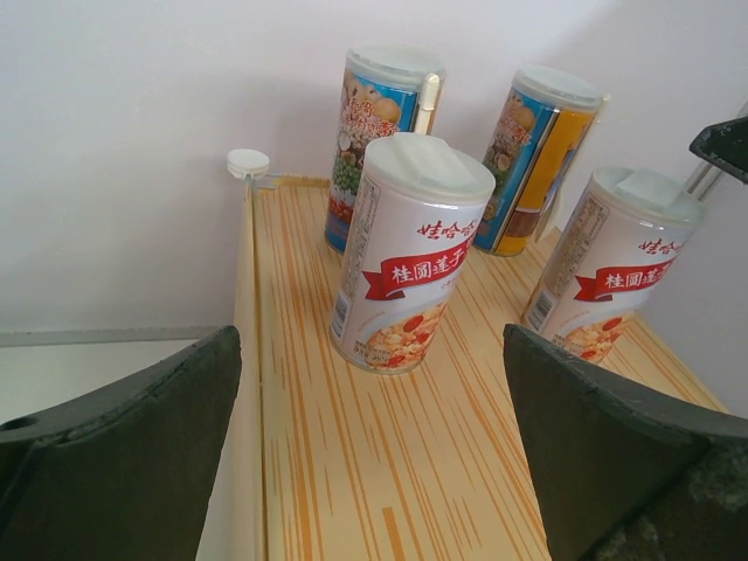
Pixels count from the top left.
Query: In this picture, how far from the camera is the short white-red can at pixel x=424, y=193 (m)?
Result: 0.202
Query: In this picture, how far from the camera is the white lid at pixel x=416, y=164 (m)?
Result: 0.213
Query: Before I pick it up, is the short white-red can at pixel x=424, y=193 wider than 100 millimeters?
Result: no
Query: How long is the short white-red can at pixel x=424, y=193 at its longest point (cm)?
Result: 13.2
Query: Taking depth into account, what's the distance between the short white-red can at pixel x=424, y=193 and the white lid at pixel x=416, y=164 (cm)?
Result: 1.9
